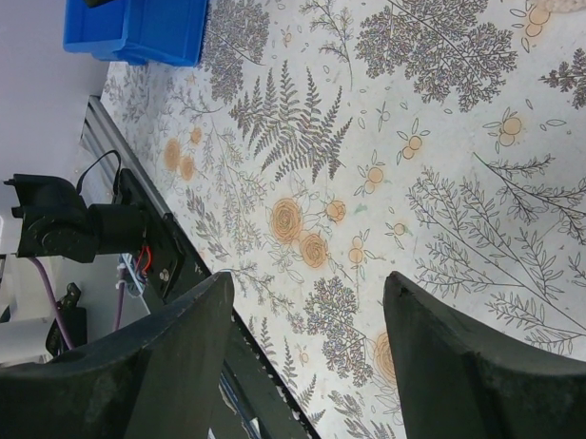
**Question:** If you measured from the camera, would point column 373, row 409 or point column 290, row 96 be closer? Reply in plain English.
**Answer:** Between point column 290, row 96 and point column 373, row 409, the nearer to the camera turns out to be point column 373, row 409.

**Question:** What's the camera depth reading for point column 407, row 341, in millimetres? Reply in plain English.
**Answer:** Looking through the camera, point column 407, row 341 is about 109 mm away.

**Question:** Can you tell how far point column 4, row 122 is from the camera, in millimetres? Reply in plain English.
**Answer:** Point column 4, row 122 appears at a camera distance of 661 mm.

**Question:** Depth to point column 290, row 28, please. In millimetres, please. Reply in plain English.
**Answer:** The depth of point column 290, row 28 is 358 mm.

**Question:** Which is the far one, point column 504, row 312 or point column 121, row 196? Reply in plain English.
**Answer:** Given point column 504, row 312 and point column 121, row 196, the farther one from the lens is point column 121, row 196.

